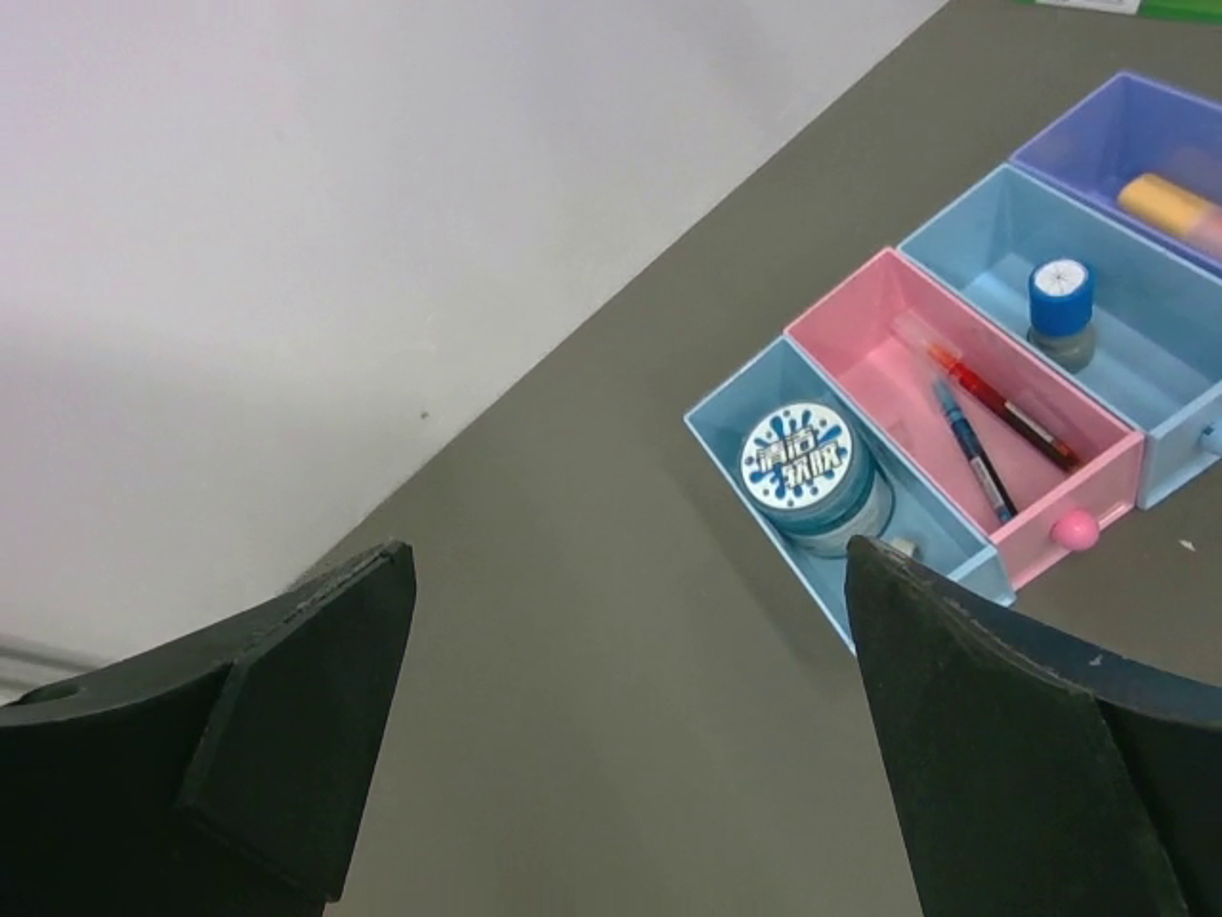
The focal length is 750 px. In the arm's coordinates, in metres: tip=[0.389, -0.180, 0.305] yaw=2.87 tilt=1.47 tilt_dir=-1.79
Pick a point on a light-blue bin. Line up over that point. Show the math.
Light-blue bin: pixel (1156, 367)
Going straight down, the gripper lands at: (915, 788)
Offset right in the image ~ 0.162 m
Offset up in the image ~ 0.184 m
Image right, in the arm's axes = (cos(yaw), sin(yaw)) = (cos(2.87), sin(2.87)) = (-0.963, 0.268)
Image up, in the arm's axes = (-sin(yaw), cos(yaw)) = (-0.268, -0.963)
Move = offset right * image right + offset up * image up = 0.162 * (-0.963, 0.268) + 0.184 * (-0.268, -0.963) = (-0.205, -0.134) m
New position = tip + move = (0.389, -0.180) + (-0.205, -0.134) = (0.184, -0.314) m
Length of the move = sqrt((-0.205)**2 + (-0.134)**2) = 0.245 m
Lined up to begin with (within 0.02 m)? 0.245 >= 0.02, so no
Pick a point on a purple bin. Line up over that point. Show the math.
Purple bin: pixel (1138, 125)
Going straight down, the gripper lands at: (915, 788)
Offset right in the image ~ 0.194 m
Offset up in the image ~ 0.307 m
Image right, in the arm's axes = (cos(yaw), sin(yaw)) = (cos(2.87), sin(2.87)) = (-0.963, 0.268)
Image up, in the arm's axes = (-sin(yaw), cos(yaw)) = (-0.268, -0.963)
Move = offset right * image right + offset up * image up = 0.194 * (-0.963, 0.268) + 0.307 * (-0.268, -0.963) = (-0.269, -0.244) m
New position = tip + move = (0.389, -0.180) + (-0.269, -0.244) = (0.120, -0.424) m
Length of the move = sqrt((-0.269)**2 + (-0.244)**2) = 0.363 m
Lined up to begin with (within 0.02 m)? 0.363 >= 0.02, so no
